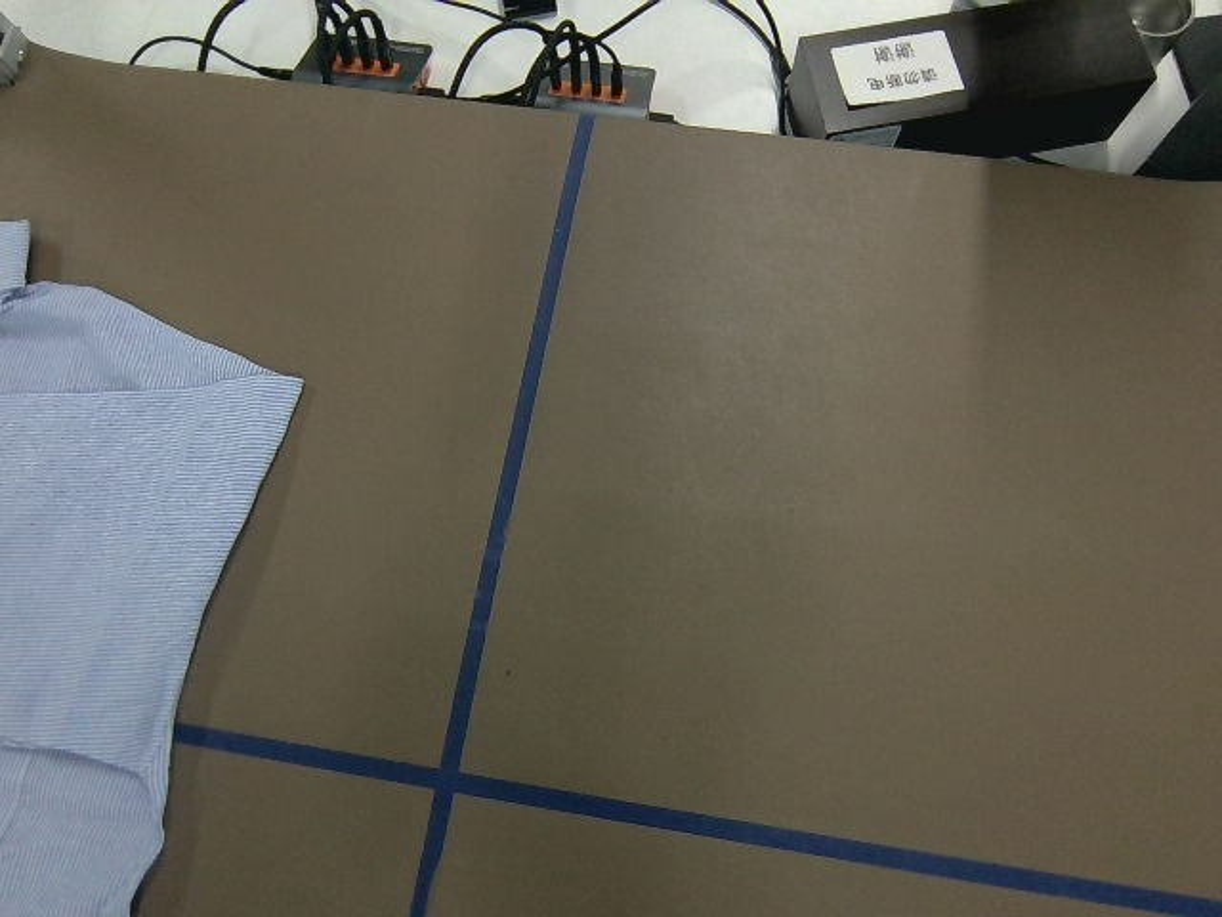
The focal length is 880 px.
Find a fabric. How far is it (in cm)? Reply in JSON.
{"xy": [142, 434], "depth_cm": 50.3}
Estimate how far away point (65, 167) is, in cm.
55.7
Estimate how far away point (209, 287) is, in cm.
53.1
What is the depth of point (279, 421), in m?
0.502
